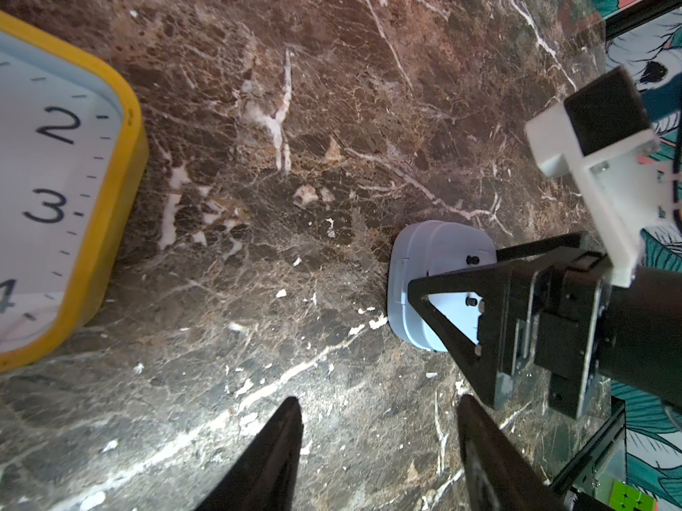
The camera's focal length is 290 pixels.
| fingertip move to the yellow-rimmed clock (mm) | 111 to the left, 59 up and 29 forward |
